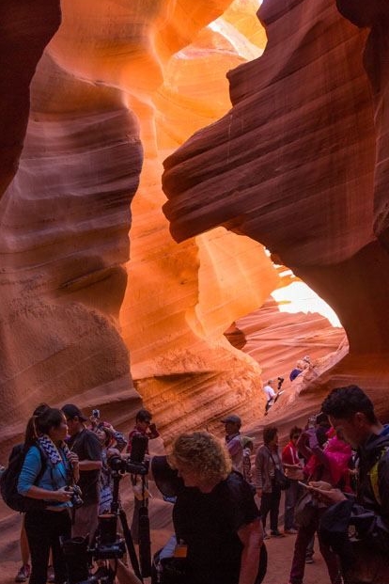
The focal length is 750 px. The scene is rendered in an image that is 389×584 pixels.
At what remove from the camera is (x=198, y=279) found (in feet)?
54.4

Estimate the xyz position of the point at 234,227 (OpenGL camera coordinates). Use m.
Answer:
(0.54, 0.86, -10.25)

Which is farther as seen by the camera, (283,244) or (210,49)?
(210,49)

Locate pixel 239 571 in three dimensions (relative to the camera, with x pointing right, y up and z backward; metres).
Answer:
(0.20, -1.22, -3.22)

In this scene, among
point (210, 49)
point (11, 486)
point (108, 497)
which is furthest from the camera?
point (210, 49)

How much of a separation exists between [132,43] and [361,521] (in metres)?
11.9

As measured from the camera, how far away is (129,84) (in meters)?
13.9

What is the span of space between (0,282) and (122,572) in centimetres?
744

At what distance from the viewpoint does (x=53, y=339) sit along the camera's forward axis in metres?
10.2

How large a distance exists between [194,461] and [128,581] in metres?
0.66

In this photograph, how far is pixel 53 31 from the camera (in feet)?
23.7

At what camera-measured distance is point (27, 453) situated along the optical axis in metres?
4.76

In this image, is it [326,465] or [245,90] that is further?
[245,90]

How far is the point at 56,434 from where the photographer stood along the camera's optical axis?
482 cm

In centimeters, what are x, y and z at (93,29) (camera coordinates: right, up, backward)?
(-170, 439, -1301)

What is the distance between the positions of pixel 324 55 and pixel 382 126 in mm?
4510

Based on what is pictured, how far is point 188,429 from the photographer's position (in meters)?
13.7

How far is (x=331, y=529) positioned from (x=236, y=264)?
629 inches

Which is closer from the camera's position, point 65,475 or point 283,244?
point 65,475

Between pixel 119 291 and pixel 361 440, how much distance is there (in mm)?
8803

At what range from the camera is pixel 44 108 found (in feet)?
37.7

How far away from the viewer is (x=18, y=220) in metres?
10.2

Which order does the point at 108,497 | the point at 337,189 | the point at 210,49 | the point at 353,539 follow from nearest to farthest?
the point at 353,539 < the point at 108,497 < the point at 337,189 < the point at 210,49
